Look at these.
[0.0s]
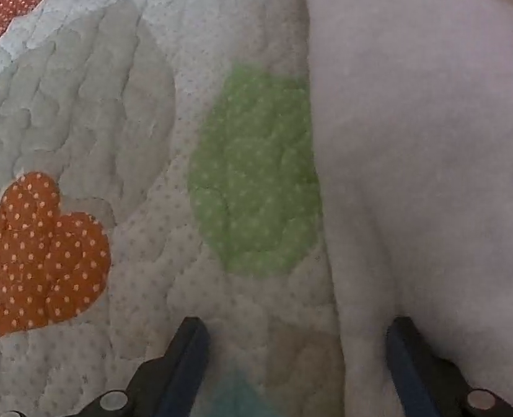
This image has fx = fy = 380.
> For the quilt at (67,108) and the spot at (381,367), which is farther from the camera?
The quilt at (67,108)
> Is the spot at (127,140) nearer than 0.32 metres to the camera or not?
Yep
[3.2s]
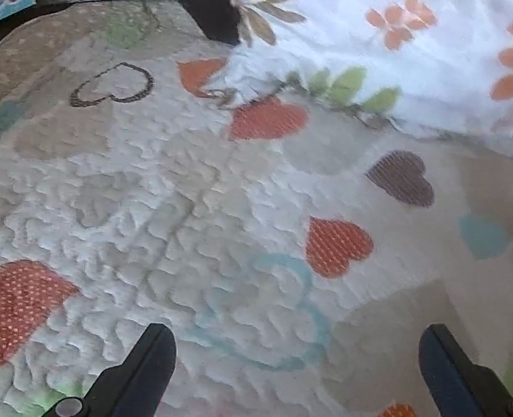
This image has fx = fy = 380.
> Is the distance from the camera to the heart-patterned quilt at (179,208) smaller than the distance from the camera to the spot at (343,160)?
Yep
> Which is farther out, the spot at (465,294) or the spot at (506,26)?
The spot at (506,26)
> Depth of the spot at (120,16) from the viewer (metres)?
0.55 metres
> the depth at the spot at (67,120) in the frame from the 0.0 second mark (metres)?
0.15 metres
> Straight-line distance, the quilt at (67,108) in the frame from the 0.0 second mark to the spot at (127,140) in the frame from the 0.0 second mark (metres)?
0.04 metres
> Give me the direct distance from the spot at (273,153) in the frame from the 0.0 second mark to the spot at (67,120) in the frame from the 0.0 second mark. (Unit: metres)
0.09 metres
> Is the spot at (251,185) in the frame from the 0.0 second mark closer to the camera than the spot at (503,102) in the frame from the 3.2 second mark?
Yep
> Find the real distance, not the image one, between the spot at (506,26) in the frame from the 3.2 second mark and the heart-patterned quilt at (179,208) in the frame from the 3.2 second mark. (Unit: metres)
0.41 metres
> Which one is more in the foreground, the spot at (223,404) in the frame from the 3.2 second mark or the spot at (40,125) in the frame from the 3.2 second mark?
The spot at (223,404) in the frame from the 3.2 second mark
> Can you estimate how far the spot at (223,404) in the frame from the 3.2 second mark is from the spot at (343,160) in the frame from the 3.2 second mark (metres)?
0.26 metres
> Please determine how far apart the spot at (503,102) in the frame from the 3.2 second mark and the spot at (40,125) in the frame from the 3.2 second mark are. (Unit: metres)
0.54 metres
